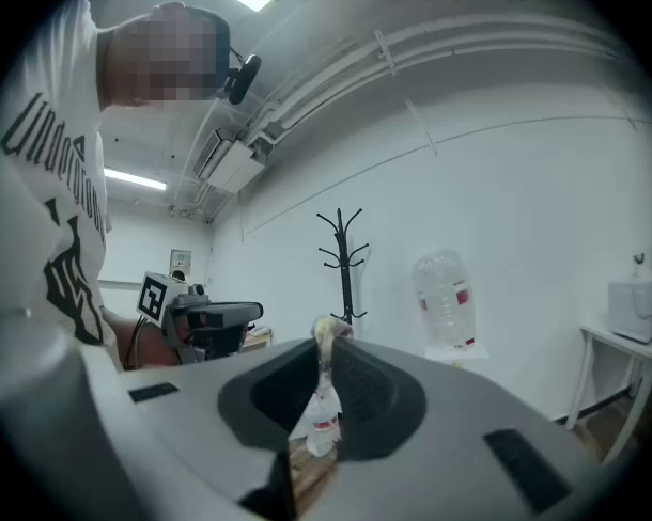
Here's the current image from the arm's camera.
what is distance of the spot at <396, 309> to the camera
Roughly 40.2 in.
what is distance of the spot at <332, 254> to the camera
Roughly 43.1 in.
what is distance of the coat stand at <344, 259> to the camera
Roughly 40.0 in.
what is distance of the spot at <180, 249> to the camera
Roughly 114.8 in.
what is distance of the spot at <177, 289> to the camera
Roughly 7.5 in.
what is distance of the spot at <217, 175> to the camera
Roughly 76.0 in.
